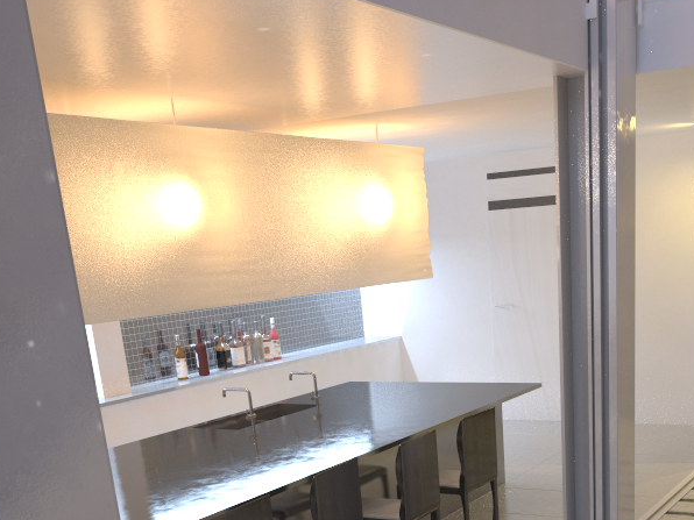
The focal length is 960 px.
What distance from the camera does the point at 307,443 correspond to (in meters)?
2.62

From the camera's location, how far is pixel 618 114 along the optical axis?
2.49 metres

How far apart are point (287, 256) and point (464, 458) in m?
0.74

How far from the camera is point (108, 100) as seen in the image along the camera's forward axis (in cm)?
251

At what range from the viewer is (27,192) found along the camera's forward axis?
3.36ft

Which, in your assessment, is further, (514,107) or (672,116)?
(672,116)

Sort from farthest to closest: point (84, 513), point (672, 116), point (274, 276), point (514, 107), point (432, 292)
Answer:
1. point (432, 292)
2. point (672, 116)
3. point (514, 107)
4. point (274, 276)
5. point (84, 513)

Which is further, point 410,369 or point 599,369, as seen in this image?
point 410,369

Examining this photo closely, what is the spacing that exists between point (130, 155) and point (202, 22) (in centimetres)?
65

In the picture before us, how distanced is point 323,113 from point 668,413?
7.49ft

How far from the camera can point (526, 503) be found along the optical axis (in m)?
3.16

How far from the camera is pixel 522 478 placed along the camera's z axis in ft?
11.5

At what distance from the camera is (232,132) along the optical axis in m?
2.66

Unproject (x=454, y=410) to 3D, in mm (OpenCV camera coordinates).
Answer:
(328, 445, 2967)

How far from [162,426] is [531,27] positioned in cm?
207

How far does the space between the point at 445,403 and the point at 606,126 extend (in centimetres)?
102

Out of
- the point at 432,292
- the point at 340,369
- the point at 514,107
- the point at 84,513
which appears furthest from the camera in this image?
the point at 432,292

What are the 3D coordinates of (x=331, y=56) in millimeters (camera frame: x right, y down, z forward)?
(-25, -377, 2135)

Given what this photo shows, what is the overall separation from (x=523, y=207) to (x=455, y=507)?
1903mm

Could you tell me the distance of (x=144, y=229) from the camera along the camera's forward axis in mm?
2366

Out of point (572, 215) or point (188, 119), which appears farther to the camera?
point (188, 119)

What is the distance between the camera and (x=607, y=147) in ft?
8.23

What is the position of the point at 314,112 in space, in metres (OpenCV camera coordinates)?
(-0.08, -0.38, 2.93)
